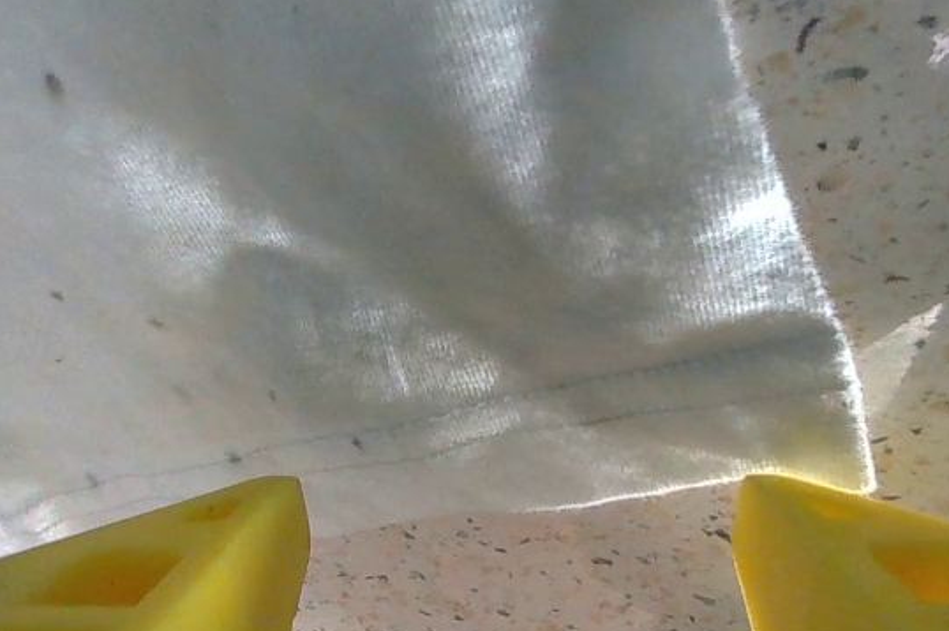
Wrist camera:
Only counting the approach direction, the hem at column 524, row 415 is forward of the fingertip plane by 1 centimetre.
